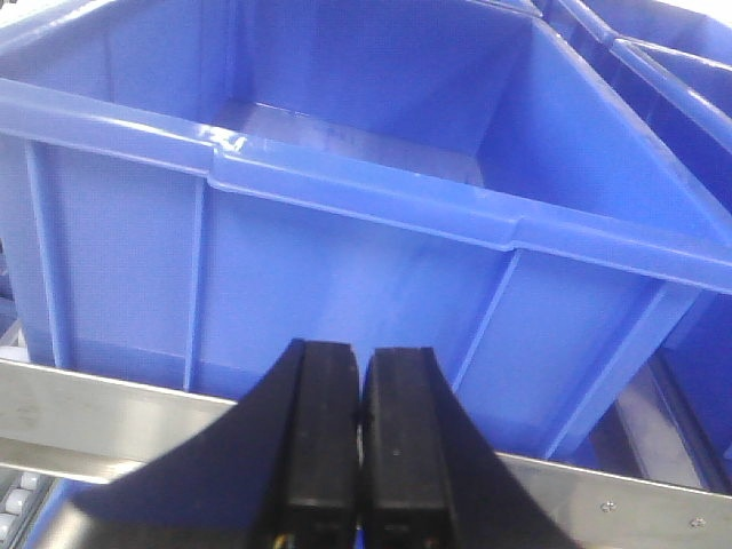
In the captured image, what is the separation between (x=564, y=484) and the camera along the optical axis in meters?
0.296

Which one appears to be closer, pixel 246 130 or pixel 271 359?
pixel 271 359

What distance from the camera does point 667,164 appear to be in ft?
1.043

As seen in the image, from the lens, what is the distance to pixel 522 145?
0.548 m

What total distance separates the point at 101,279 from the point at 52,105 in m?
0.092

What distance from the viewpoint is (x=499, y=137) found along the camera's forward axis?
624mm

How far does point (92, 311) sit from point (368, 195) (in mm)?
161

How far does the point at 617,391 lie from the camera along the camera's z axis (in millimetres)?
312

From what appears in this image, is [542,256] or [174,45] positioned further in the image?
[174,45]

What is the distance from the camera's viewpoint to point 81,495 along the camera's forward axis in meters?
0.065

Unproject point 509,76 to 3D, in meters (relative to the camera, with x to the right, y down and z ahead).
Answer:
(0.176, -0.194, 0.641)

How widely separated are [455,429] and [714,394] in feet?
1.298

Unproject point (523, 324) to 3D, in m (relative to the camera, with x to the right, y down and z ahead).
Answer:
(0.084, 0.037, 0.281)

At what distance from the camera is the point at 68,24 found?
0.972 feet

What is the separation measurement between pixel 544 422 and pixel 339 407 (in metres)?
0.267

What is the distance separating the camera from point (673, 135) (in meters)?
0.488

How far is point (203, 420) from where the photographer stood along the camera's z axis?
0.304 m

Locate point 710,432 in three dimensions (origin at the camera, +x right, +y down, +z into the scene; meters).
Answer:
(0.245, 0.125, 0.391)

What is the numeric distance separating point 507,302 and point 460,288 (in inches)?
0.96

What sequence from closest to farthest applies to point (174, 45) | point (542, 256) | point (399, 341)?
point (542, 256)
point (399, 341)
point (174, 45)

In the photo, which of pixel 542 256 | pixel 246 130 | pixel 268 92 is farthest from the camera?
pixel 268 92

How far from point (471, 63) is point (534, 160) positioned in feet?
0.614

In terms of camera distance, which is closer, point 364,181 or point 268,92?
point 364,181
